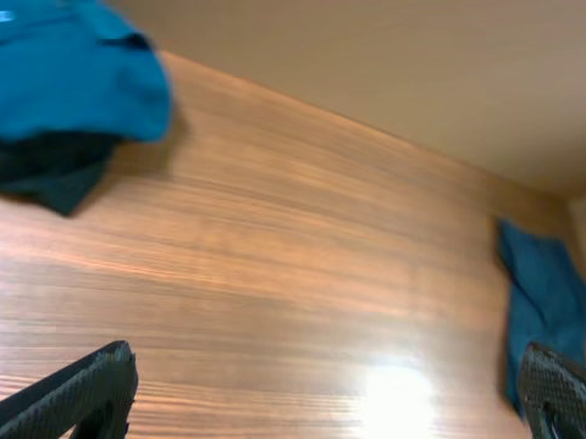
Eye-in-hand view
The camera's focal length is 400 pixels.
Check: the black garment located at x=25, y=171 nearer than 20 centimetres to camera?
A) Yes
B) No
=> B)
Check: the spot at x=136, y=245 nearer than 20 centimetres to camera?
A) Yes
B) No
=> B)
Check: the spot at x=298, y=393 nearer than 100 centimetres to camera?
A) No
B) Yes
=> B)
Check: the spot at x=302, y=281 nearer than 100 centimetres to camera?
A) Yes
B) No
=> A)
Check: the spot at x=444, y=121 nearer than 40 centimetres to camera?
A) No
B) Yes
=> A)
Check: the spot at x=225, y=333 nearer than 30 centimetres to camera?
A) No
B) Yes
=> A)
